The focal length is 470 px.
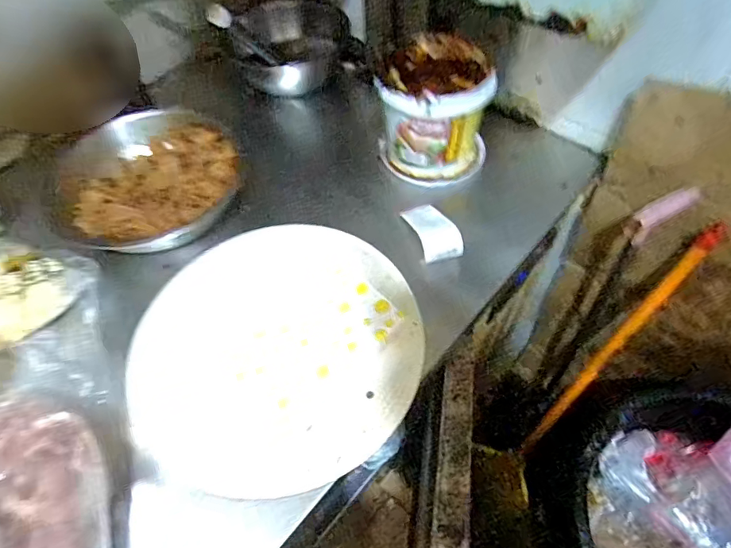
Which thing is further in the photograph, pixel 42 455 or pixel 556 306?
pixel 556 306

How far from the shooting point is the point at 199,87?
92.9 cm

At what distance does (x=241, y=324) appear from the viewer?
24.66 inches

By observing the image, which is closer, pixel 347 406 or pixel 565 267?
pixel 347 406

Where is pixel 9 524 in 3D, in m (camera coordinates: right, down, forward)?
(-0.307, 0.216, 0.406)

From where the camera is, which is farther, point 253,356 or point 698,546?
point 698,546

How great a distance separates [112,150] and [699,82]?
33.93 inches

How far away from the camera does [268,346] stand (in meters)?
0.604

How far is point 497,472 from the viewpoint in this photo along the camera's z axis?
1.103 metres

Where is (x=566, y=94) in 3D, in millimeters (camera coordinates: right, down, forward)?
(325, -291, 764)

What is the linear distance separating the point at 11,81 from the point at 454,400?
90.1 cm

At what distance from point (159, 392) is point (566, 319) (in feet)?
2.823

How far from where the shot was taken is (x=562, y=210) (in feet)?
2.776

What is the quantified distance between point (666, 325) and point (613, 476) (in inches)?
12.00

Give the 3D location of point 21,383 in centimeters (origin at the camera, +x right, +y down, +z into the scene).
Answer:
(-41.3, 13.2, 56.7)

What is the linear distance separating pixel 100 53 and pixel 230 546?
0.858m

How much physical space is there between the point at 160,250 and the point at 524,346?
3.021 ft

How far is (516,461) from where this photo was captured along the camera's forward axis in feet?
3.457

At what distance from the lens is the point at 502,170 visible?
0.892m

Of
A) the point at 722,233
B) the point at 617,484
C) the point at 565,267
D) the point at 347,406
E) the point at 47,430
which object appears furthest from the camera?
the point at 565,267

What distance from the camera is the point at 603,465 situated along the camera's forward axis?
87.0cm

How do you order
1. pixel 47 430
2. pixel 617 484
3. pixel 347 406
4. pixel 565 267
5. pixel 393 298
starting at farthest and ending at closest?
pixel 565 267, pixel 617 484, pixel 393 298, pixel 347 406, pixel 47 430

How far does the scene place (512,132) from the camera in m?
0.851
